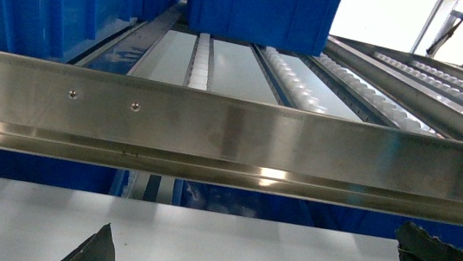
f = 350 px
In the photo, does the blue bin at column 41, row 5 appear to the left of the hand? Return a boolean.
True
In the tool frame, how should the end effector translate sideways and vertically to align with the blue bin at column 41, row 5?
Left by 16.2 cm, then up by 3.8 cm
